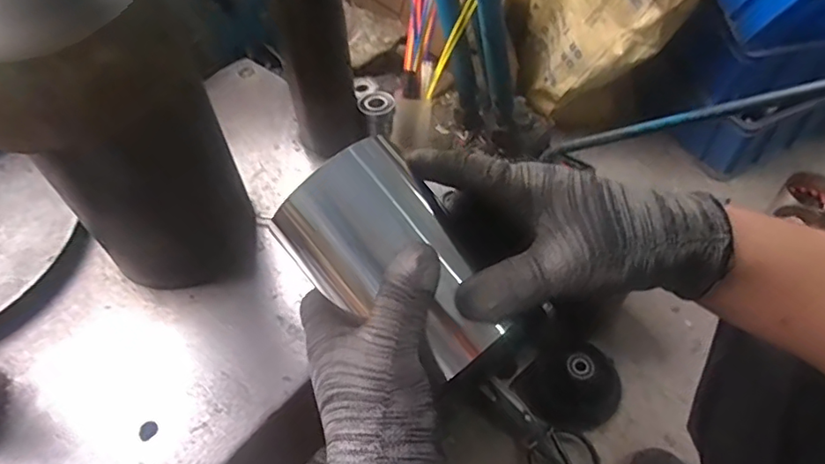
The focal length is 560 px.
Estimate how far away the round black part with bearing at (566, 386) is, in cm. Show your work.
Endpoints: (541, 354), (604, 423)
Physical span ≈ 14.3 cm
Span in the image = √((604 - 541)² + (423 - 354)²) = 93 px
Depth = focal length × physical span / span in the image = 560 × 14.3 / 93 = 86.1 cm
